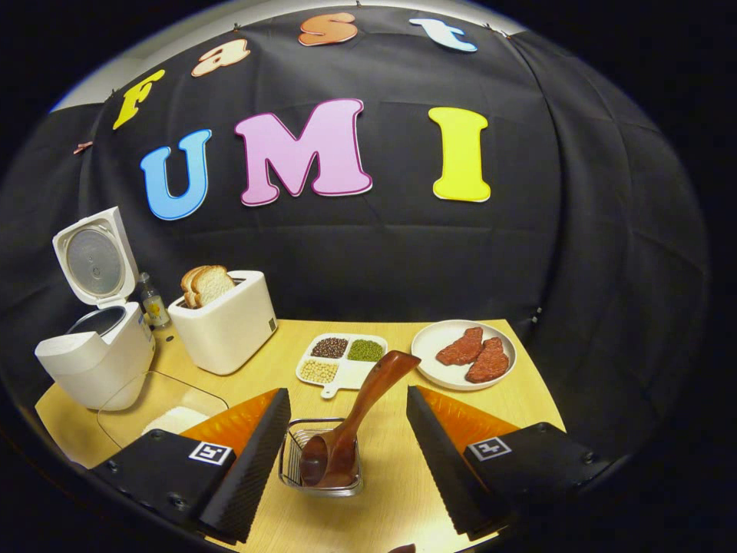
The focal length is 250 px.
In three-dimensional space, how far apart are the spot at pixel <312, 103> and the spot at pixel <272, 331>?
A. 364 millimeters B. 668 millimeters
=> B
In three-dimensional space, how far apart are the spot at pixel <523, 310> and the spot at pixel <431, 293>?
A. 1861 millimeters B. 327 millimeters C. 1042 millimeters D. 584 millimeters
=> B
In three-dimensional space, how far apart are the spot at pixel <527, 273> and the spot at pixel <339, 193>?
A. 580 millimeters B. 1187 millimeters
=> A
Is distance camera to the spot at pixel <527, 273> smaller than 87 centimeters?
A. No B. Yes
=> B
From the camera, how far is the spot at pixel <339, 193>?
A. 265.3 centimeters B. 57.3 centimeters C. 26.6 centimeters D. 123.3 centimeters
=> B
